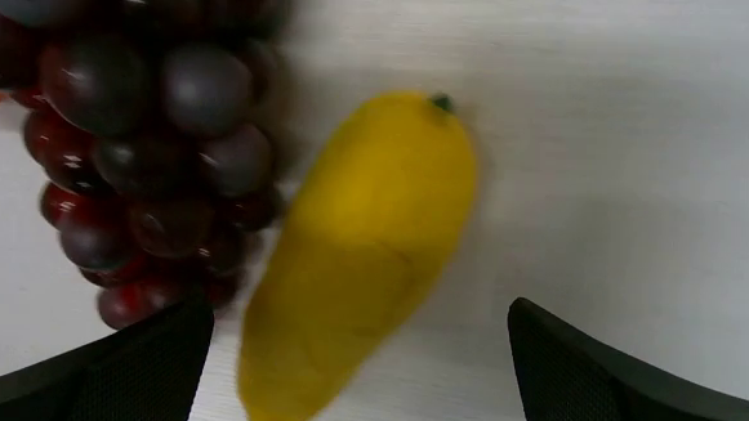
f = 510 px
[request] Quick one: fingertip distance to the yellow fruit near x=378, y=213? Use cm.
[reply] 3.6
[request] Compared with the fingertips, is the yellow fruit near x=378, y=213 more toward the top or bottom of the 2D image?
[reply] top
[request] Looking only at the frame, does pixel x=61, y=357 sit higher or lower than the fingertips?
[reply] lower
